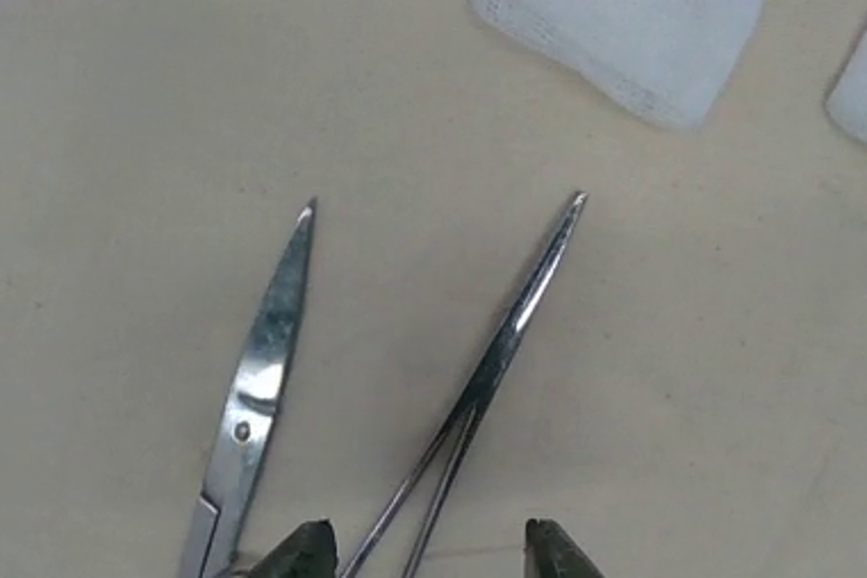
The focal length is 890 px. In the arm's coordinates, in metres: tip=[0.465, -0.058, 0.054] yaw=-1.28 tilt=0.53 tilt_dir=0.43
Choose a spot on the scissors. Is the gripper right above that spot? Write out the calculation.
Scissors: pixel (256, 394)
Going straight down, the gripper lands at: (450, 458)
Offset right in the picture: about -0.038 m
Offset up in the picture: about 0.013 m
Picture right, in the arm's axes = (cos(yaw), sin(yaw)) = (cos(-1.28), sin(-1.28)) = (0.287, -0.958)
Picture up, in the arm's axes = (-sin(yaw), cos(yaw)) = (0.958, 0.287)
Move = offset right * picture right + offset up * picture up = -0.038 * (0.287, -0.958) + 0.013 * (0.958, 0.287) = (0.002, 0.040) m
Goal = tip + move = (0.465, -0.058) + (0.002, 0.040) = (0.467, -0.018) m
Length of the move = sqrt(0.002^2 + 0.040^2) = 0.040 m
Lined up (within 0.02 m)? 0.040 >= 0.02, so no
